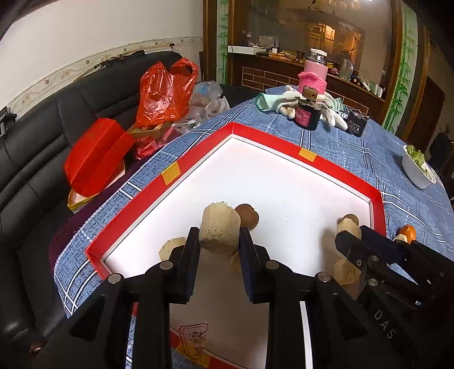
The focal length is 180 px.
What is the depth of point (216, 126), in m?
0.30
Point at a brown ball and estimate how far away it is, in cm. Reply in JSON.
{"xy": [249, 217], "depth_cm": 15.2}
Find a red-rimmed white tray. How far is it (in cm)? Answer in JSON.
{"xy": [298, 192], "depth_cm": 20.1}
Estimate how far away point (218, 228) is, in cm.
10.5
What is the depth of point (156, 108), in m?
0.69
